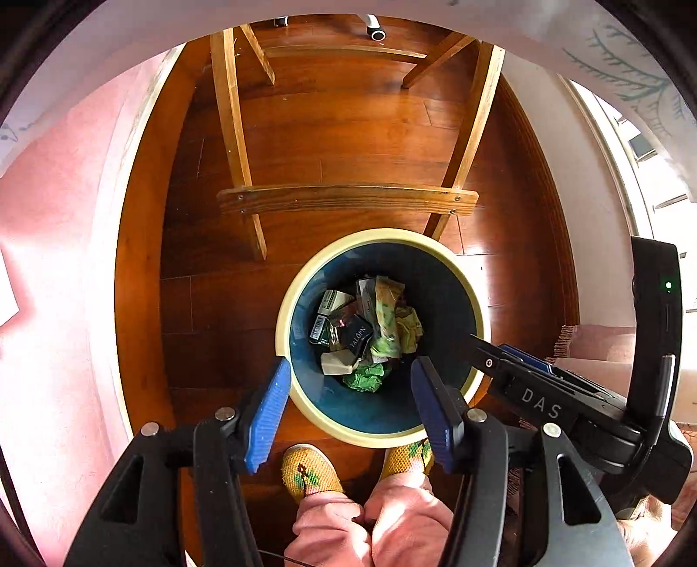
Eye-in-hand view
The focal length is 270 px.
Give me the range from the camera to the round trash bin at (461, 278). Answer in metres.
Looks like 0.29 metres.

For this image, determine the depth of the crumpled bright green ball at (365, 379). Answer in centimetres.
Its depth is about 41 centimetres.

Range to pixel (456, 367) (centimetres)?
That's 31 centimetres.

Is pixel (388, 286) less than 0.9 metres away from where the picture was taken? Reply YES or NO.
YES.

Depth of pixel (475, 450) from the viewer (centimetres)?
6 centimetres, roughly.

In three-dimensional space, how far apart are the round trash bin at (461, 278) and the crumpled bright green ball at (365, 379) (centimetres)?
Around 22 centimetres.

